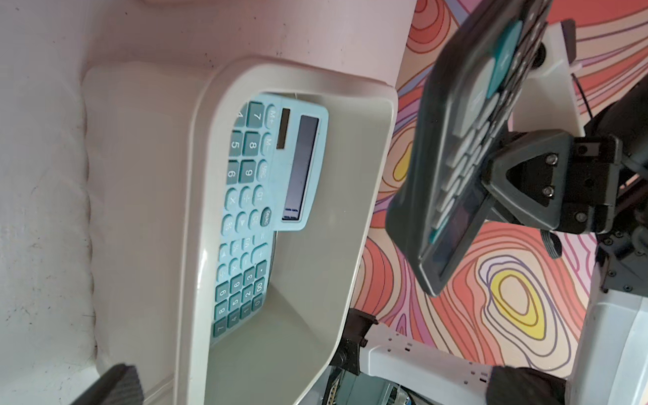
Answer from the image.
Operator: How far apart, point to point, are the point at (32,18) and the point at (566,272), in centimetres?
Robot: 80.9 cm.
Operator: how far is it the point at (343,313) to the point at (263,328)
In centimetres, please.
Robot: 9.3 cm.
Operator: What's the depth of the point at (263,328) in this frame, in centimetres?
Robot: 38.2 cm.
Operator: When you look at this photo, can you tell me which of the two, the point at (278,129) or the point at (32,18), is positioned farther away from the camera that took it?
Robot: The point at (278,129).
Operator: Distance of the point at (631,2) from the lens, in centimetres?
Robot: 52.7 cm.
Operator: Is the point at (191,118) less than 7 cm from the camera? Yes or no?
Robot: No.
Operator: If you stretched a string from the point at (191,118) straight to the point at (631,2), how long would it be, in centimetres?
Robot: 73.8 cm.
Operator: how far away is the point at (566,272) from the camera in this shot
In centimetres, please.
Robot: 63.7 cm.
